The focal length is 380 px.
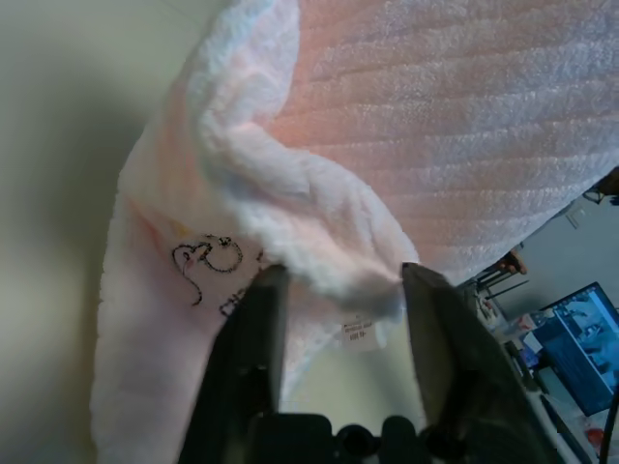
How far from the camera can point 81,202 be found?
190mm

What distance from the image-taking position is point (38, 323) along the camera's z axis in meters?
0.141

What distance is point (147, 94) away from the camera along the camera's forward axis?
0.992 feet

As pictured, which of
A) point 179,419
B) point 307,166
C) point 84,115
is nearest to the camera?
point 307,166

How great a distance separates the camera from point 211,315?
205 millimetres

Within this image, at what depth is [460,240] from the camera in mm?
149

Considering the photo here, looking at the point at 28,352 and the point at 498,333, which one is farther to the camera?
the point at 498,333

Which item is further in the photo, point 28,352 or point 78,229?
point 78,229

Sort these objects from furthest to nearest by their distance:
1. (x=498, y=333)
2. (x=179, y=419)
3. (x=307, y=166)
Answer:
1. (x=498, y=333)
2. (x=179, y=419)
3. (x=307, y=166)

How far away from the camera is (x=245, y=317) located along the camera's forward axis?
9.1 cm

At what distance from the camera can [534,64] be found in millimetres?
149

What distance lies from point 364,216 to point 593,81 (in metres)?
0.110

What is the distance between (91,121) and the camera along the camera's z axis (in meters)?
0.231

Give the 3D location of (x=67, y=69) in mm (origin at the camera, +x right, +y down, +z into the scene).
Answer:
(-152, -107, 240)

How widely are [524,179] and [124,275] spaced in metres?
0.178

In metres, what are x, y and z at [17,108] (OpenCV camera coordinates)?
(-0.145, -0.065, 0.192)

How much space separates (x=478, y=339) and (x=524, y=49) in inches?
4.97

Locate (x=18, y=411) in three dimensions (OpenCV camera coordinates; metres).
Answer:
(-0.093, 0.055, 0.123)

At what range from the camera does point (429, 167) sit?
0.475 ft

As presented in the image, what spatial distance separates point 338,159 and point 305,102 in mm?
26

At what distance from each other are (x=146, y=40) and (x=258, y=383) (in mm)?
380

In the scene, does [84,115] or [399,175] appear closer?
[399,175]

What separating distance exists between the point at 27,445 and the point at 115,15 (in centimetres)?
34.6
